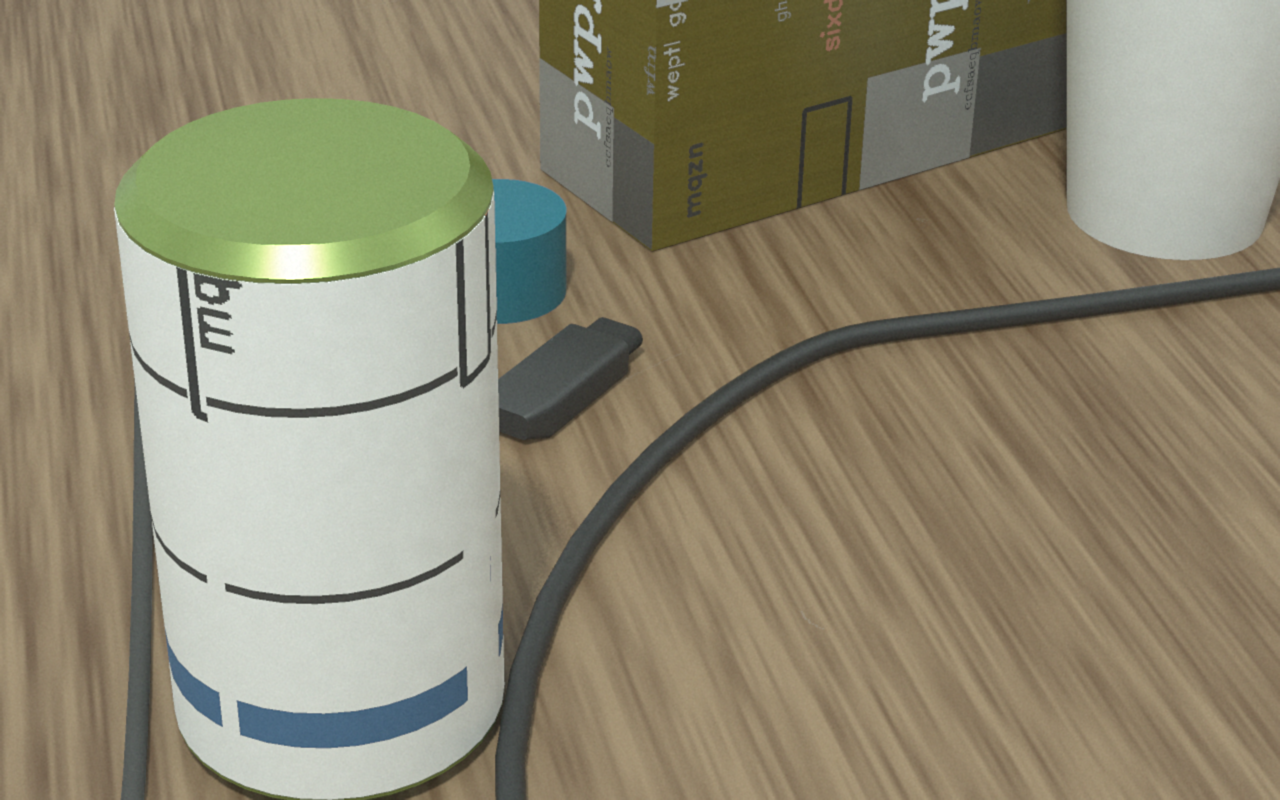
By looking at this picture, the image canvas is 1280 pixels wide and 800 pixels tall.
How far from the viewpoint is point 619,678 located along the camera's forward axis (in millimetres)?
471

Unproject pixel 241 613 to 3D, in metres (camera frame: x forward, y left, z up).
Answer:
(0.410, 0.072, -0.039)

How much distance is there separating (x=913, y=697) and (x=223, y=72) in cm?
36.3

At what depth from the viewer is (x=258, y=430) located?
38.7 centimetres

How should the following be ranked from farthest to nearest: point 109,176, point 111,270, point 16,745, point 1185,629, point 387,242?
point 109,176 → point 111,270 → point 1185,629 → point 16,745 → point 387,242

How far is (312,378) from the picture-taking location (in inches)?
15.01

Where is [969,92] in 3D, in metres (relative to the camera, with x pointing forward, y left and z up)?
(0.668, -0.097, 0.091)

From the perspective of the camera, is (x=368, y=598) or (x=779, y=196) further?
(x=779, y=196)

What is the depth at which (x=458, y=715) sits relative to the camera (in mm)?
436

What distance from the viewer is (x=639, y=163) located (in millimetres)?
620

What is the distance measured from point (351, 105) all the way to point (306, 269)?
5.8cm

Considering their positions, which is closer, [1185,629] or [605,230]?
[1185,629]

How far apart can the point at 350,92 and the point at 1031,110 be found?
0.697ft

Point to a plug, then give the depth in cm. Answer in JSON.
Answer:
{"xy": [564, 377], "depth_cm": 55.1}

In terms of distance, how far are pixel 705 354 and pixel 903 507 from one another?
8.1 cm

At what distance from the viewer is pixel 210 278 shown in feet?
1.23

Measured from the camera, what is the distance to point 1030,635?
1.592 ft

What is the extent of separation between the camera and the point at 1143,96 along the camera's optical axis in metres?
0.60
